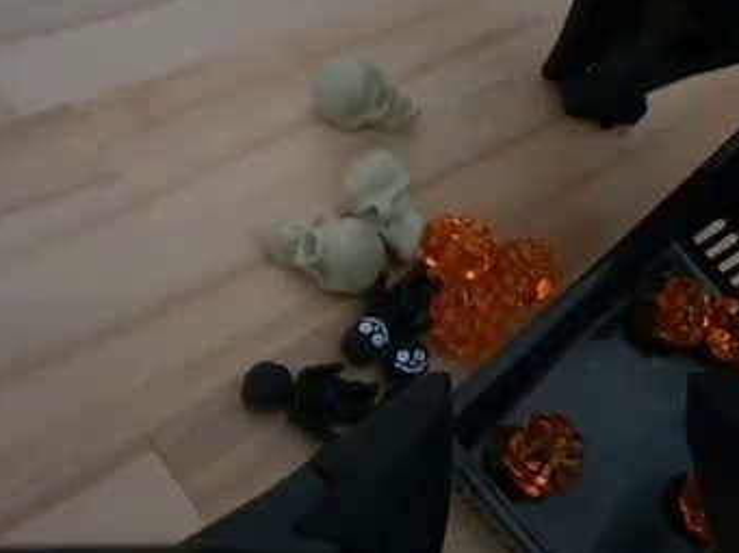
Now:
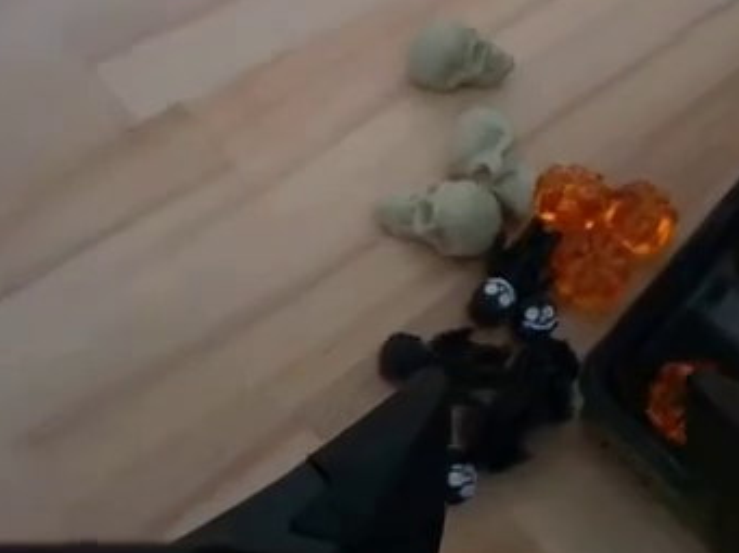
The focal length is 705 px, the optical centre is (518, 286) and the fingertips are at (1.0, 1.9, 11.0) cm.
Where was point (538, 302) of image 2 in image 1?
[410, 345]
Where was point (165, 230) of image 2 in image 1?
[33, 231]
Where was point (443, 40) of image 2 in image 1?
[352, 79]
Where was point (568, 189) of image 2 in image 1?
[455, 239]
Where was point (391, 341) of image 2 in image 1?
[257, 369]
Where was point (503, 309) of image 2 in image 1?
[376, 348]
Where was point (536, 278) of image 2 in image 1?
[412, 322]
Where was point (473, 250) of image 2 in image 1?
[353, 287]
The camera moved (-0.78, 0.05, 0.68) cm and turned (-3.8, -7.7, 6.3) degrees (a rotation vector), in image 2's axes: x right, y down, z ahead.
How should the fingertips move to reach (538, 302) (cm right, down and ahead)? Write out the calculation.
Match in image 1: (410, 345)
Lens distortion: small
Corrected for the turn = (410, 345) rotated by (3.8, 7.7, -6.3) degrees = (510, 304)
Disparity in x = 510 - 538 = -28 px
Pixels from centre = 510 - 518 = -8 px
Depth = (focal length * move right - pixels from centre * move ahead) / disparity = (705 * (-0.78) - (-8) * 0.68) / (-28) = (-549.9 - (-5.44)) / (-28) = -544.46 / (-28) = 19.4 cm
Right of the camera = (x - centre x) * depth / focal length = (538 - 518) * 19.4 / 705 = 0.6 cm
Down from the camera = (y - centre y) * depth / focal length = (302 - 286) * 19.4 / 705 = 0.4 cm
From the fingertips = (right, down, depth) - fingertips = (0.6, 0.4, 19.4) - (1.0, 1.9, 11.0) = (-0.4, -1.5, 8.4) cm
Between the fingers? no
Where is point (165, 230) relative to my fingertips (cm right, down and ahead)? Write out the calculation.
Match in image 1: (33, 231)
Lens distortion: small, but there's too little parallax to triangulate reliably
Depth: about 18.8 cm
Right of the camera = (x - centre x) * depth / focal length = (165 - 518) * 18.8 / 705 = -9.4 cm
Down from the camera = (y - centre y) * depth / focal length = (230 - 286) * 18.8 / 705 = -1.5 cm
From the fingertips = (right, down, depth) - fingertips = (-9.4, -1.5, 18.8) - (1.0, 1.9, 11.0) = (-10.4, -3.4, 7.8) cm
Between the fingers? no
